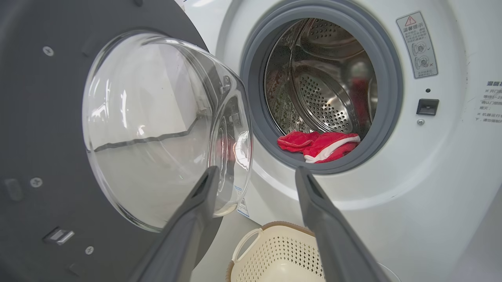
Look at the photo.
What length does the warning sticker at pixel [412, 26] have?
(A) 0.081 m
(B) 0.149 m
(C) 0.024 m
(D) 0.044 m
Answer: (A) 0.081 m
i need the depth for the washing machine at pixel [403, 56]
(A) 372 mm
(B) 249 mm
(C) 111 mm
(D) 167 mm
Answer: (B) 249 mm
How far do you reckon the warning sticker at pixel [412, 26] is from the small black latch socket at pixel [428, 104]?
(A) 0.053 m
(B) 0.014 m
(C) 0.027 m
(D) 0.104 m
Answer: (D) 0.104 m
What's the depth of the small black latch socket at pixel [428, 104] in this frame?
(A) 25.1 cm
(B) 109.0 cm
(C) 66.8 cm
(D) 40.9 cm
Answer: (A) 25.1 cm
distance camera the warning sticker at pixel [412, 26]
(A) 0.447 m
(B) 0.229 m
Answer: (B) 0.229 m
